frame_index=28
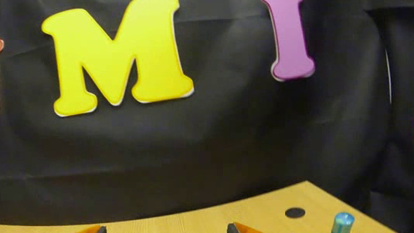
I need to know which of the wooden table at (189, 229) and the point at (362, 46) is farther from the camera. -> The point at (362, 46)
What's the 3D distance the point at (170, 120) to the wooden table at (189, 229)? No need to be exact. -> 31 centimeters
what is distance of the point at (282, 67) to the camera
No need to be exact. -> 65 centimeters
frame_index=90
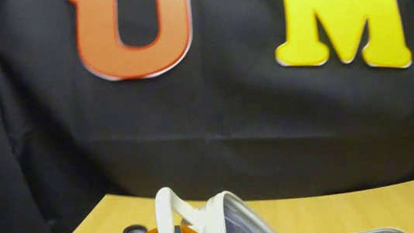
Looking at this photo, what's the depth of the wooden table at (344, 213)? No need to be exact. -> 46 centimeters
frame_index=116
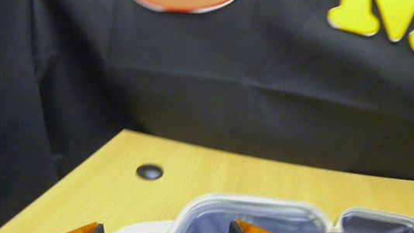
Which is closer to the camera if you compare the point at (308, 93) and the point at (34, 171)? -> The point at (308, 93)
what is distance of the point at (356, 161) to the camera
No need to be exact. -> 52 centimeters
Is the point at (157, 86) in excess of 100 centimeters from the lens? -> No
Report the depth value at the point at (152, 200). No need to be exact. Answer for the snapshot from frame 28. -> 61 centimeters
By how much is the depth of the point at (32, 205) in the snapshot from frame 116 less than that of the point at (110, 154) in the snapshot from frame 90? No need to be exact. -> 25 centimeters
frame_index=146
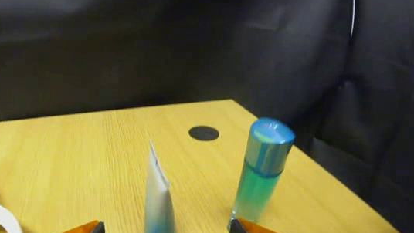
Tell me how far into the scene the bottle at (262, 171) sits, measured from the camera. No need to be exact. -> 18 centimeters
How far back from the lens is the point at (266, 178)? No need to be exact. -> 18 centimeters
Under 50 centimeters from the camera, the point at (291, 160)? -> Yes
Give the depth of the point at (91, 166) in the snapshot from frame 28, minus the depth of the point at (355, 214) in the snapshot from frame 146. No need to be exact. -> 29 centimeters
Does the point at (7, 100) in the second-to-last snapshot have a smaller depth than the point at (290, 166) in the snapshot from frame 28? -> Yes
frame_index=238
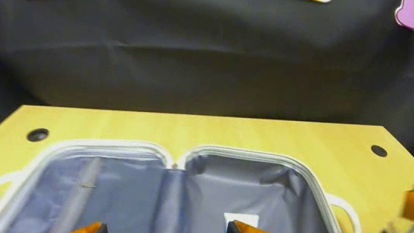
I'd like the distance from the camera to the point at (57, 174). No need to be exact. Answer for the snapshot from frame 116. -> 63 centimeters
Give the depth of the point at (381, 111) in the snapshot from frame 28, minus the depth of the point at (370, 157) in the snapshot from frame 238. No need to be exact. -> 18 centimeters
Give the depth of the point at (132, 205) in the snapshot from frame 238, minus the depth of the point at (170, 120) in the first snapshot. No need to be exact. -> -30 centimeters
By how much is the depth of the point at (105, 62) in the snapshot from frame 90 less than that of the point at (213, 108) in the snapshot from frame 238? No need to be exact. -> 11 centimeters
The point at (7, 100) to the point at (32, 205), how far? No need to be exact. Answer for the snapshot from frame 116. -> 35 centimeters
